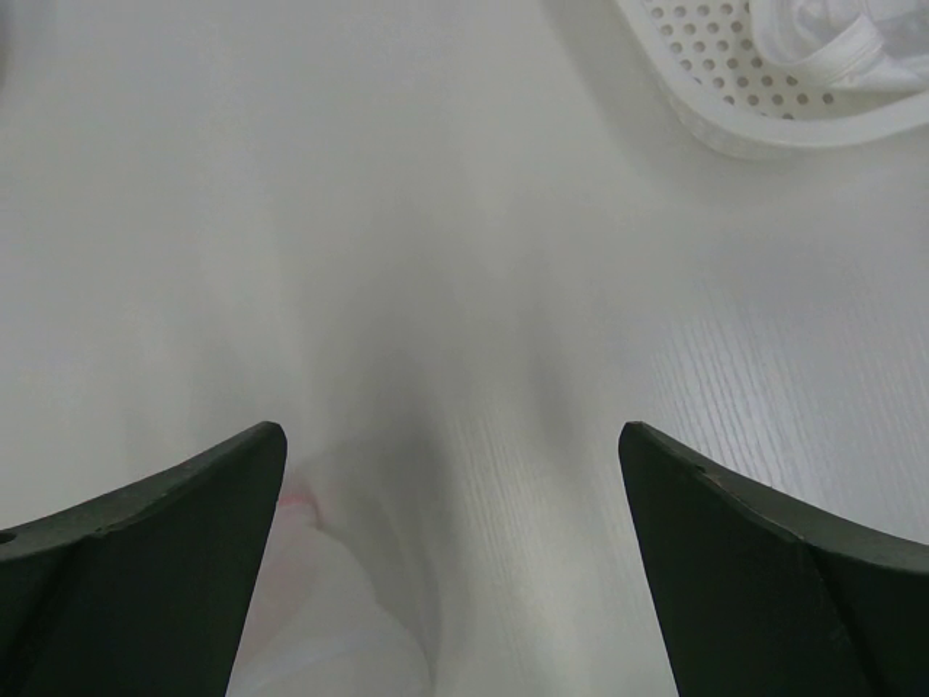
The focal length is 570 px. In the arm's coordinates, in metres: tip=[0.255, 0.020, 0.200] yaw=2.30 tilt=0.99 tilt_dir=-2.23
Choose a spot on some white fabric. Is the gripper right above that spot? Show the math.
White fabric: pixel (836, 44)
Going straight down, the gripper lands at: (537, 417)
Offset right in the image ≈ 0.139 m
Offset up in the image ≈ 0.164 m
Image right, in the arm's axes = (cos(yaw), sin(yaw)) = (cos(2.30), sin(2.30)) = (-0.666, 0.746)
Image up, in the arm's axes = (-sin(yaw), cos(yaw)) = (-0.746, -0.666)
Move = offset right * image right + offset up * image up = 0.139 * (-0.666, 0.746) + 0.164 * (-0.746, -0.666) = (-0.215, -0.006) m
New position = tip + move = (0.255, 0.020) + (-0.215, -0.006) = (0.040, 0.014) m
Distance to move = sqrt((-0.215)^2 + (-0.006)^2) = 0.215 m
Lined up (within 0.02 m)? 0.215 >= 0.02, so no
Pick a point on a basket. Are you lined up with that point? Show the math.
Basket: pixel (685, 35)
Going straight down, the gripper lands at: (537, 417)
Offset right in the image ≈ 0.086 m
Offset up in the image ≈ 0.215 m
Image right, in the arm's axes = (cos(yaw), sin(yaw)) = (cos(2.30), sin(2.30)) = (-0.666, 0.746)
Image up, in the arm's axes = (-sin(yaw), cos(yaw)) = (-0.746, -0.666)
Move = offset right * image right + offset up * image up = 0.086 * (-0.666, 0.746) + 0.215 * (-0.746, -0.666) = (-0.218, -0.079) m
New position = tip + move = (0.255, 0.020) + (-0.218, -0.079) = (0.037, -0.059) m
Distance to move = sqrt((-0.218)^2 + (-0.079)^2) = 0.232 m
Lined up (within 0.02 m)? 0.232 >= 0.02, so no
